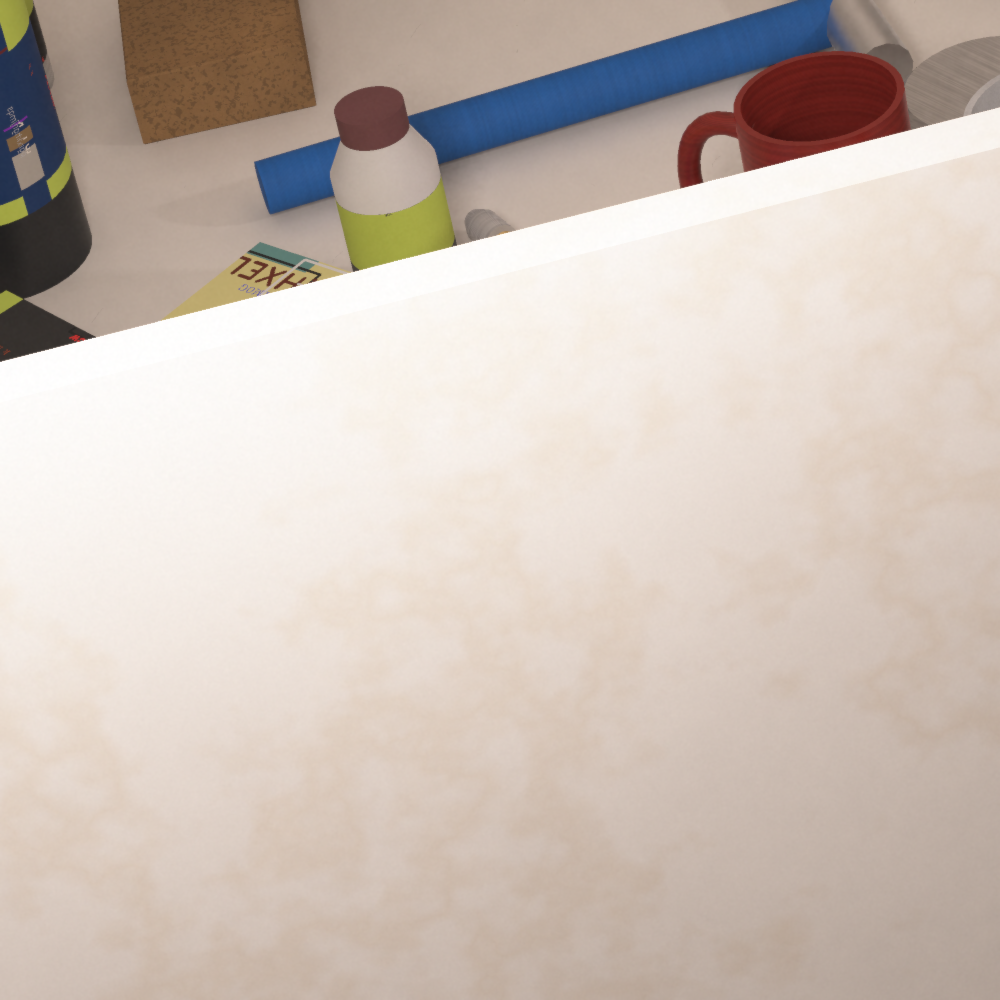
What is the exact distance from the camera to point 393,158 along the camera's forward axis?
6.041 ft

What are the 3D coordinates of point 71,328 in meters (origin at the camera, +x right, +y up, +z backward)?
(-0.185, 0.074, -1.885)

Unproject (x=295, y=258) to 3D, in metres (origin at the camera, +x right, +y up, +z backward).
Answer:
(-0.084, 0.099, -1.797)

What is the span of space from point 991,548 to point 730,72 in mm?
706

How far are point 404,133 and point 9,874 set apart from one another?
600mm

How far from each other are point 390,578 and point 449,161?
72.6 centimetres

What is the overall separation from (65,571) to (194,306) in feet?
1.75

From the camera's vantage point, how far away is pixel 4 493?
1.24 meters

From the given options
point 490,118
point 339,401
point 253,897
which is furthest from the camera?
point 490,118

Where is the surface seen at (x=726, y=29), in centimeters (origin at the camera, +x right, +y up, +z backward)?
(10.3, 21.3, -198.2)

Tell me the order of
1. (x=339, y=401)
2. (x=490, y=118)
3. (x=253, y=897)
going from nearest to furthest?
(x=339, y=401) → (x=253, y=897) → (x=490, y=118)

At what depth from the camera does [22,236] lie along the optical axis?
194.1 cm

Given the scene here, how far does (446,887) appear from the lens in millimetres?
1351

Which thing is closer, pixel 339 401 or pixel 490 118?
pixel 339 401

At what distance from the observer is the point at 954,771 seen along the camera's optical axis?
136.0 cm

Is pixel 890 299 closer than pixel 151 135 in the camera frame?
Yes

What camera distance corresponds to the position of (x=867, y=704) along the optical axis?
133.8cm

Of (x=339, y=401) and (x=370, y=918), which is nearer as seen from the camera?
(x=339, y=401)

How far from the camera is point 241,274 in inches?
70.68

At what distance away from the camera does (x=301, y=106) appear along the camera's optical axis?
2.04 m

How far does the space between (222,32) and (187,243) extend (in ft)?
0.42

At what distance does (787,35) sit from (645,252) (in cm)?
77.0

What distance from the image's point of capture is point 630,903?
136.8 centimetres
